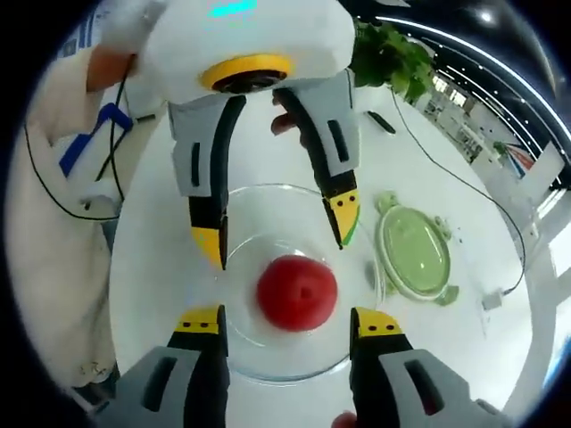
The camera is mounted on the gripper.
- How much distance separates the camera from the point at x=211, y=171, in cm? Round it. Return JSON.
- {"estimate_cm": 10}
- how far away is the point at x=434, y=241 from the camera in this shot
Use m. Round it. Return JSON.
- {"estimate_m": 0.27}
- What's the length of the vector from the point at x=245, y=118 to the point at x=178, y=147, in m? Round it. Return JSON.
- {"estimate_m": 0.32}
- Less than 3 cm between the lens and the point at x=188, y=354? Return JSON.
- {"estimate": false}
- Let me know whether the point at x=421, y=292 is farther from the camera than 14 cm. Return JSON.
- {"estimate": true}
